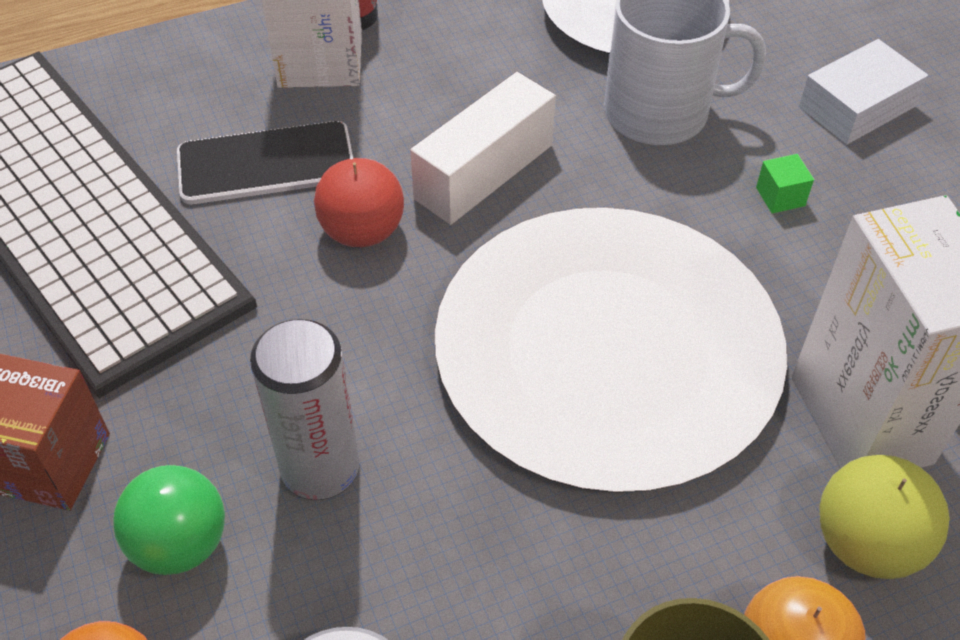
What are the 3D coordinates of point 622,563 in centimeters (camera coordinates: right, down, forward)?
(9.1, 15.5, 72.9)

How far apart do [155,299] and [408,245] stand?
19.4 cm

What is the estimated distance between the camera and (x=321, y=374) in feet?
2.150

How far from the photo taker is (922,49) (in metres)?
1.034

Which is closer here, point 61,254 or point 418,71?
point 61,254

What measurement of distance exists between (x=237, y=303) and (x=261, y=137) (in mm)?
180

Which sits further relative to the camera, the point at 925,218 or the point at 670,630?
the point at 925,218

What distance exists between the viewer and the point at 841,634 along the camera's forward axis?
0.636m

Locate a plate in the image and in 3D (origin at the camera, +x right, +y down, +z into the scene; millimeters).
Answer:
(611, 349), at (95, 21, 826)

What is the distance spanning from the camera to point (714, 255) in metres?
0.865

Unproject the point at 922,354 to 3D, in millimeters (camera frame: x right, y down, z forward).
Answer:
(248, 19, 644)

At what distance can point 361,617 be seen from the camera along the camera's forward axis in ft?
2.319

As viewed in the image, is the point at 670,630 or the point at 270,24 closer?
the point at 670,630

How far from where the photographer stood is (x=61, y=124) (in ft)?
3.128

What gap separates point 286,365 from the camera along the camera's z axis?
65.8cm

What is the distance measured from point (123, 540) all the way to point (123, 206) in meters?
0.309

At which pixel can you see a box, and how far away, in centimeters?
(889, 337), 67.1 centimeters

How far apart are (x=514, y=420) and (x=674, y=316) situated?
15.3 cm

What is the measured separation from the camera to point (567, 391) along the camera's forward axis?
0.804m
